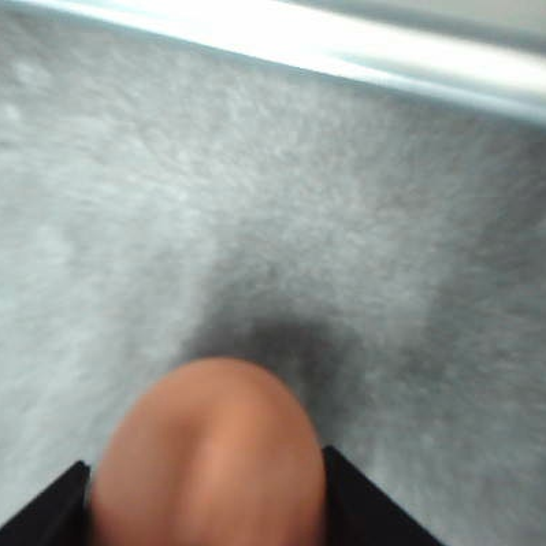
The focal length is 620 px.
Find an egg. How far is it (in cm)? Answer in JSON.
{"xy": [207, 541], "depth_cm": 9.0}
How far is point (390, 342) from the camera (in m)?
0.137
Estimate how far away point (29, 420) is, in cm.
15.1
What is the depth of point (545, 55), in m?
0.100
